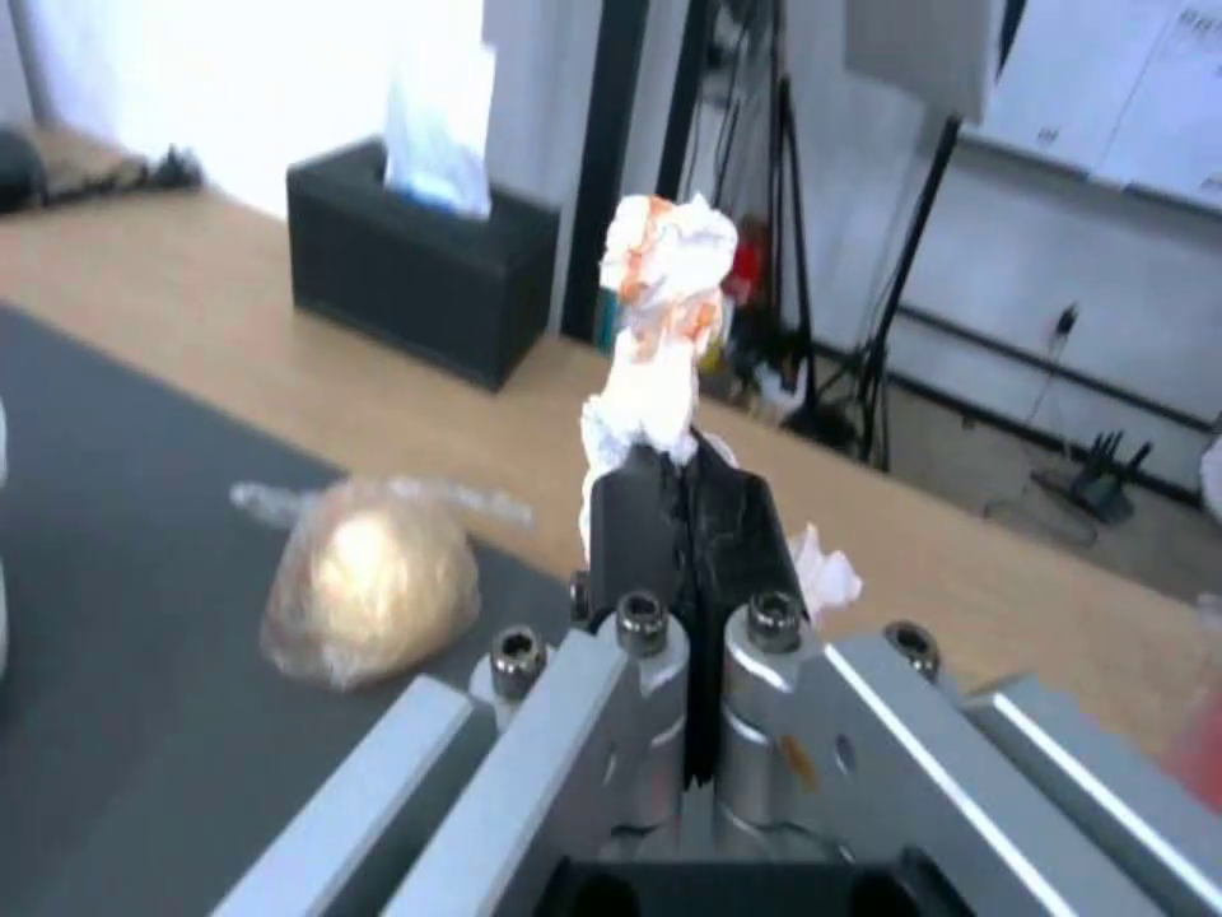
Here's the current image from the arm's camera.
required jaw opening for the tissue wad at pixel 376,590: 4.0 inches.
d(the black tissue box at pixel 434,282, the tissue wad at pixel 376,590): 10.0 inches.
